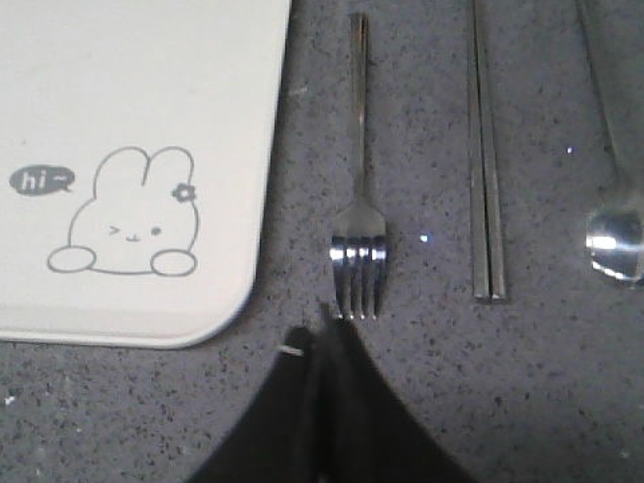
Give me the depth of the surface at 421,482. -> Estimated at 7.1 cm.
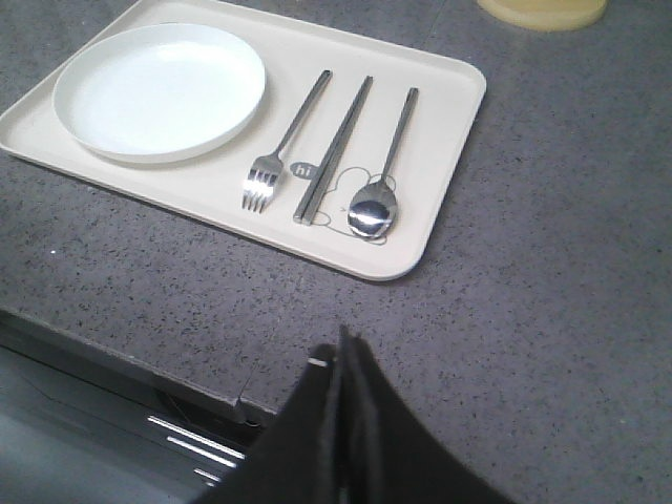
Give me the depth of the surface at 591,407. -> Estimated at 31.7 cm.
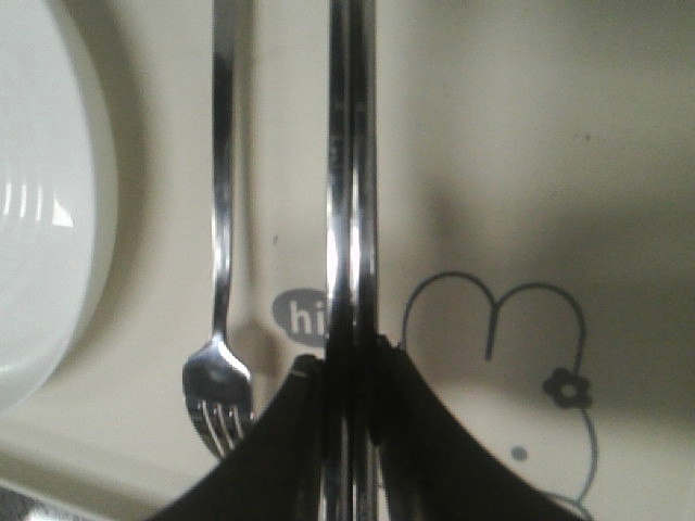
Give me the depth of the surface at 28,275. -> Estimated at 19.2 cm.
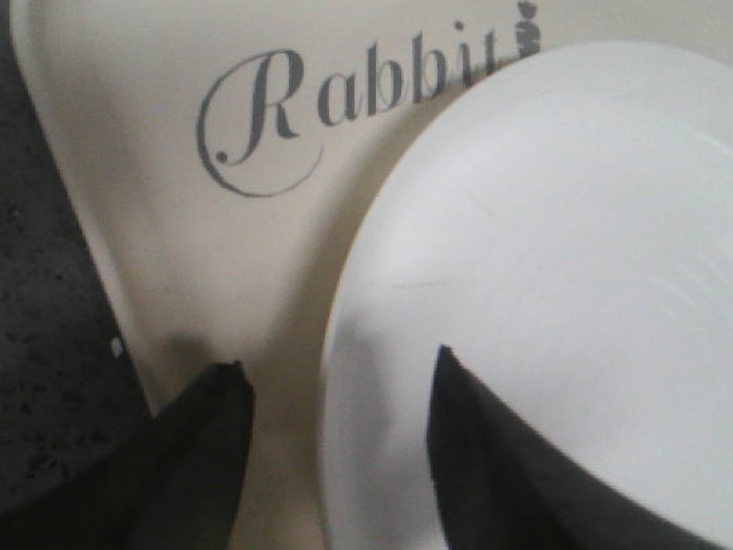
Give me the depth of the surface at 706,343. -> Estimated at 18.5 cm.
